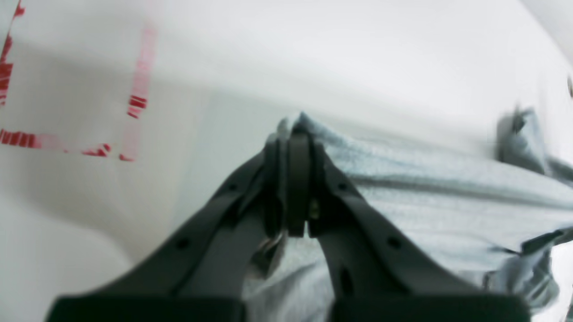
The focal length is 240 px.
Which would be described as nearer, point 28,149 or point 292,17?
point 28,149

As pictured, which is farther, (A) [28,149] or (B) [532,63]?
(B) [532,63]

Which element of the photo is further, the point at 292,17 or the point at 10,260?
the point at 292,17

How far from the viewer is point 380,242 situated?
6.3cm

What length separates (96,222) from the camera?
6.36 inches

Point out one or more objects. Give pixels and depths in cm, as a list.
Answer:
- white table (313, 44): 23.6 cm

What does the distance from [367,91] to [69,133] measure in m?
0.257

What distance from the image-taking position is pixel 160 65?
0.588 ft

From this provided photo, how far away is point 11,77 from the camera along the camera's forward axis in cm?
14.6

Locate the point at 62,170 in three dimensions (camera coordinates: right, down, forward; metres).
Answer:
(-0.148, 0.005, 0.155)

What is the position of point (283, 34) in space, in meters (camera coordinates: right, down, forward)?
(-0.007, -0.118, 0.222)

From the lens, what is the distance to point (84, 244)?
0.159m

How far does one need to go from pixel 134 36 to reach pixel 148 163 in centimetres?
9.1

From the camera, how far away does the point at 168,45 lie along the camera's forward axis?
181mm

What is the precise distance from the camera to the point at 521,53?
39.5 cm

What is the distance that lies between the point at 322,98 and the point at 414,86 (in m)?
0.134

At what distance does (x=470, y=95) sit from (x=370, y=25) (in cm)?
18.2

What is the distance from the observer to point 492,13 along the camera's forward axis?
366mm
